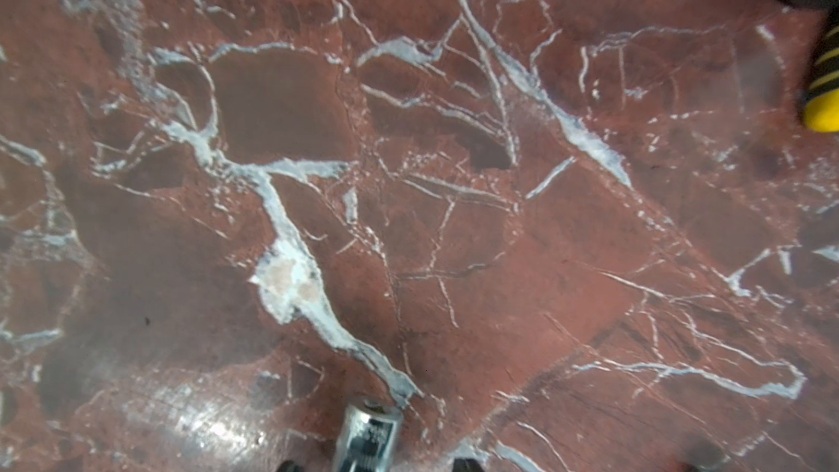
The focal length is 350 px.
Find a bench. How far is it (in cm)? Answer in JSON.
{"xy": [582, 223], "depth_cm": 12.3}
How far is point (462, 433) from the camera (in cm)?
11.9
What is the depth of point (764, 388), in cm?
13.0
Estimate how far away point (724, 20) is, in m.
0.13
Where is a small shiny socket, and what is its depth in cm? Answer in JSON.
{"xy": [366, 455], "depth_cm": 10.2}
